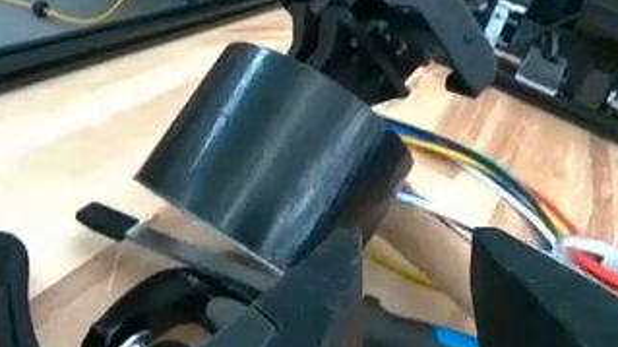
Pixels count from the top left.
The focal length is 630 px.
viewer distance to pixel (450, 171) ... 50.5 cm
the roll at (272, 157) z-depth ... 25.8 cm
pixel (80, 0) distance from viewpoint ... 272.2 cm
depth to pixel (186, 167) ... 26.5 cm
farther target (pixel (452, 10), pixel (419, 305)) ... Pixel (419, 305)
